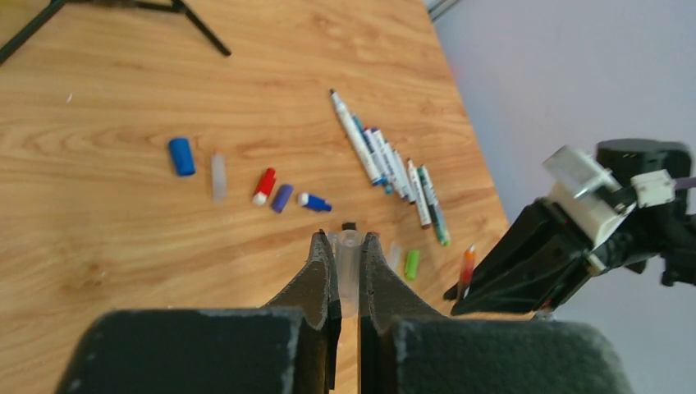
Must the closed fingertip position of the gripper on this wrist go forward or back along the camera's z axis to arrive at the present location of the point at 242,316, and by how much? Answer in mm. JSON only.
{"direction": "back", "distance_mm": 115}

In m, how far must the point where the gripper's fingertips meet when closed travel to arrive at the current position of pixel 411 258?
0.331

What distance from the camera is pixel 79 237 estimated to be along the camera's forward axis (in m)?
0.241

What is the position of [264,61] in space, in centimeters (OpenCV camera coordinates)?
(-10.4, -16.1, 40.8)

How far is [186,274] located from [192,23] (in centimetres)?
23.0

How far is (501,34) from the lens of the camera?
74.3 centimetres

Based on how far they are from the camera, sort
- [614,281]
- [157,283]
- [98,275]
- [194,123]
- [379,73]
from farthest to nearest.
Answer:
1. [614,281]
2. [379,73]
3. [194,123]
4. [157,283]
5. [98,275]

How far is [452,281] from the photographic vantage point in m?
0.526

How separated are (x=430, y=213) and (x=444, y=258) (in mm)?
70

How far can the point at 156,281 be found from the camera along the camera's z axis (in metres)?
0.265

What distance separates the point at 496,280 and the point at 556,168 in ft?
0.363

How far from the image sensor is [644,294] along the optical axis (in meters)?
0.633

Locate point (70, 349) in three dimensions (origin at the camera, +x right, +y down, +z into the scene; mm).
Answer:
(-179, 94, 221)

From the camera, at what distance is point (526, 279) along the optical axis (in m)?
0.300

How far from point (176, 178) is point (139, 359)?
29.9cm

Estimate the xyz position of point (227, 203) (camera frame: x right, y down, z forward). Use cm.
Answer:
(-11.5, 0.3, 32.3)

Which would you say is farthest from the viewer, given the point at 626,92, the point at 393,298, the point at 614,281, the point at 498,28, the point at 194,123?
the point at 498,28

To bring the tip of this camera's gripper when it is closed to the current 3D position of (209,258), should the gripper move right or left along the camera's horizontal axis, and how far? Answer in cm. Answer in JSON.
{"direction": "left", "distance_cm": 12.0}

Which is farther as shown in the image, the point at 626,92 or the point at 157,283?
the point at 626,92

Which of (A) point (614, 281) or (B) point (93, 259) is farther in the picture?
(A) point (614, 281)

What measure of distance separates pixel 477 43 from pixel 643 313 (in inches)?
24.58

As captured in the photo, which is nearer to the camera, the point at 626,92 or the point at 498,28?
the point at 626,92

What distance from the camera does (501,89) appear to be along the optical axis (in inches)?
29.78

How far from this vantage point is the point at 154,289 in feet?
0.860

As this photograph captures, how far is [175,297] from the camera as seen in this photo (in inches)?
10.65

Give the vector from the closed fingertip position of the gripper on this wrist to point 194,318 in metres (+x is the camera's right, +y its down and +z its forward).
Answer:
(-0.014, -0.006, -0.116)

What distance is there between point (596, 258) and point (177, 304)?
328 mm
